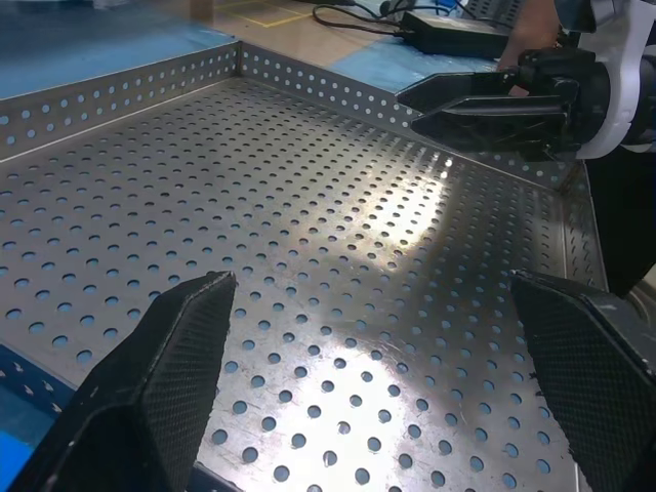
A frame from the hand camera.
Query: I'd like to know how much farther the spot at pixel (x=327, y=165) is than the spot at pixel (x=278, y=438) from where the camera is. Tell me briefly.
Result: by 7.7 in
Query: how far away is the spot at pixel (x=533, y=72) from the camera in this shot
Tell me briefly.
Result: Approximately 9.4 in.
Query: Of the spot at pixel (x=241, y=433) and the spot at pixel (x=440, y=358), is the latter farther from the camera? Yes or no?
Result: Yes
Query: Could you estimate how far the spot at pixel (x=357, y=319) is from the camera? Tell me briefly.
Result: I'd say 9.3 in.
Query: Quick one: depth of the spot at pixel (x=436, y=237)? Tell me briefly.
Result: That's 12.3 in.
